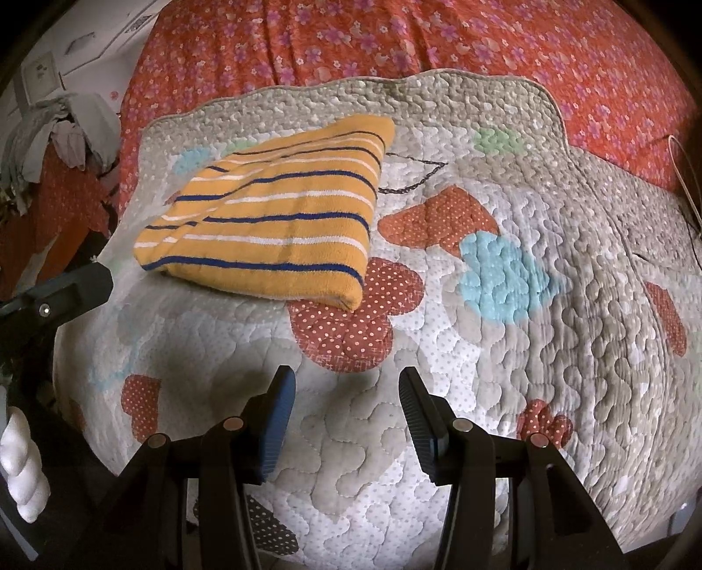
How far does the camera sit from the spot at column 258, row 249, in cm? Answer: 16 cm.
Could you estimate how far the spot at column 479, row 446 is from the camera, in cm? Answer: The depth is 6 cm.
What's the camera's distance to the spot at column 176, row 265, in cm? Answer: Maybe 17 cm.
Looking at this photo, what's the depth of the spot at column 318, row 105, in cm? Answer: Maybe 35 cm.
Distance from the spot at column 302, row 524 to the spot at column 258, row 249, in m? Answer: 0.17 m
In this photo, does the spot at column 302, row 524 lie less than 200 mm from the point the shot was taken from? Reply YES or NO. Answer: YES
